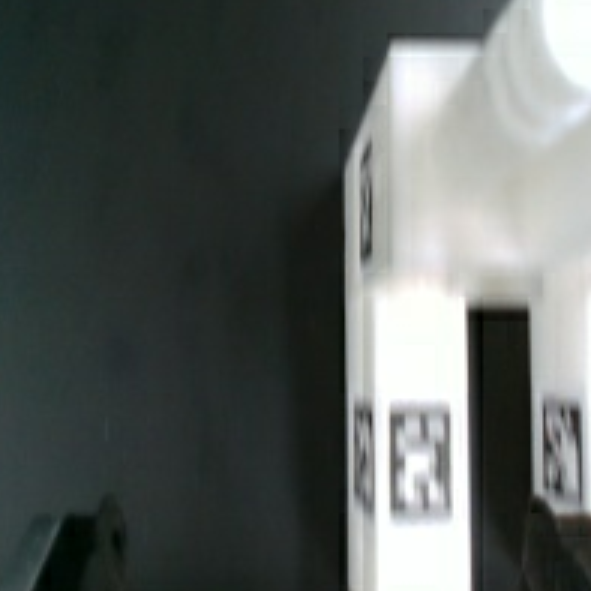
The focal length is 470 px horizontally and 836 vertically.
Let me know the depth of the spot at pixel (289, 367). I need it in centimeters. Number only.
17.6

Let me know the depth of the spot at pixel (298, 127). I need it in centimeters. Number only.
18.0

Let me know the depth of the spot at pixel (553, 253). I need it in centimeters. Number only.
10.2

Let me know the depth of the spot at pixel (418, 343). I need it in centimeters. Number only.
13.9

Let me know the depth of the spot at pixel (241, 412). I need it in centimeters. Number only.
17.4

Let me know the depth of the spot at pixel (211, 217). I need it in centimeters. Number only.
17.7

